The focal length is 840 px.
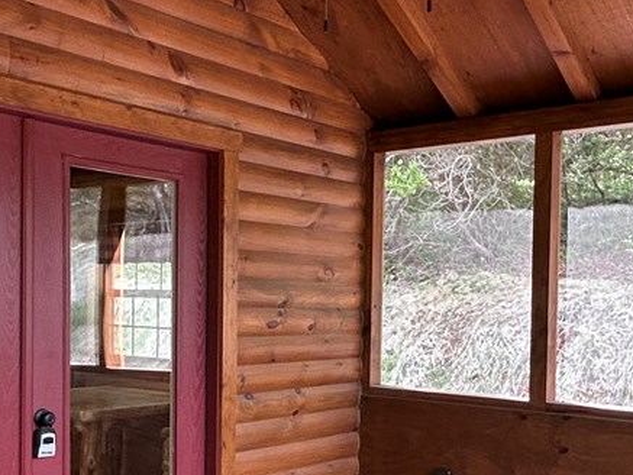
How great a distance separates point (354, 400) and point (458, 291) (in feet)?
2.95

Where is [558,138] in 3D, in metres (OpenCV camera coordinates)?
(1.23, -0.49, 4.31)

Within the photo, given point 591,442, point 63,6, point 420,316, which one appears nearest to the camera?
point 63,6

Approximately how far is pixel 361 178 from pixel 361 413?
1.38 m

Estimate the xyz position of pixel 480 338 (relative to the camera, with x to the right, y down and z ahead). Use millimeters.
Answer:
(890, 553, 4489)

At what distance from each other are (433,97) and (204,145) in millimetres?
1401

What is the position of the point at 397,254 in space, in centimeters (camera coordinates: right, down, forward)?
(47, 11, 488)

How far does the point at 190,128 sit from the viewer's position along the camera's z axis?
3876 millimetres

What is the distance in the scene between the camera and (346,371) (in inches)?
189

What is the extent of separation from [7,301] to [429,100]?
255cm

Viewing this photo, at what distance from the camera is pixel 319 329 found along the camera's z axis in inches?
182

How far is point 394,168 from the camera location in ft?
16.3

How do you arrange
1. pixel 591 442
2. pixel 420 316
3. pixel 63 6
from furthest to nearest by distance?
pixel 420 316, pixel 591 442, pixel 63 6

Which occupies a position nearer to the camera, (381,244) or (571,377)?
(571,377)

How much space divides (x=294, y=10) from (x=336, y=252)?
1.30 meters

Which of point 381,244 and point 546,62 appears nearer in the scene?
point 546,62

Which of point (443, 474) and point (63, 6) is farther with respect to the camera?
point (443, 474)

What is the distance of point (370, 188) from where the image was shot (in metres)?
4.96

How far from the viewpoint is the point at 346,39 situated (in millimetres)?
4499

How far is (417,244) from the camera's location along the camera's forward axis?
4.79 m

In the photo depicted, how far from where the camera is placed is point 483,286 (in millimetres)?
4495

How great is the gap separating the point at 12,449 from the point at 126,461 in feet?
1.97

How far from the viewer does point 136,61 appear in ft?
12.1
